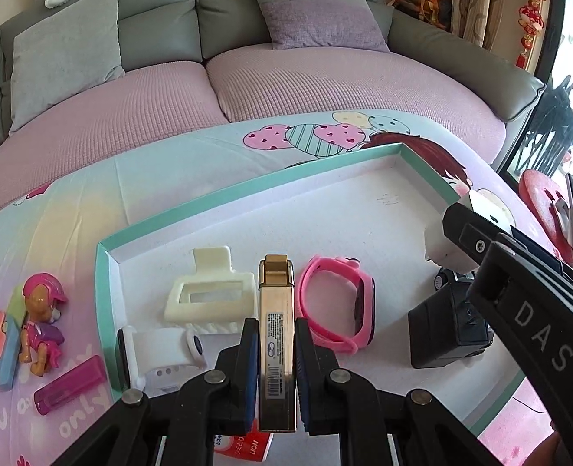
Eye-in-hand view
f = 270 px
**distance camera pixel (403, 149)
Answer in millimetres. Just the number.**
247

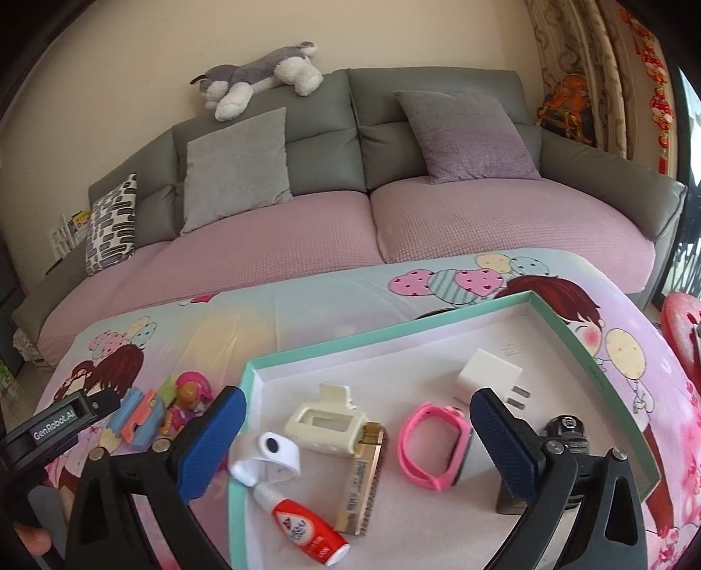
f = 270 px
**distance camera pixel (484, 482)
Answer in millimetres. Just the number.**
141

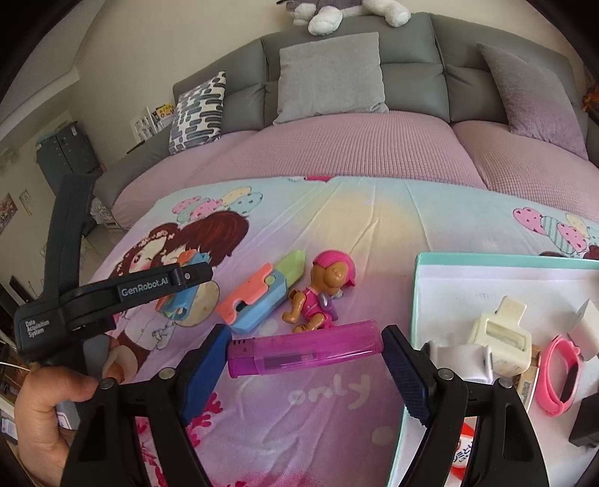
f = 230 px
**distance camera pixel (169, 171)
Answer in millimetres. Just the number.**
790

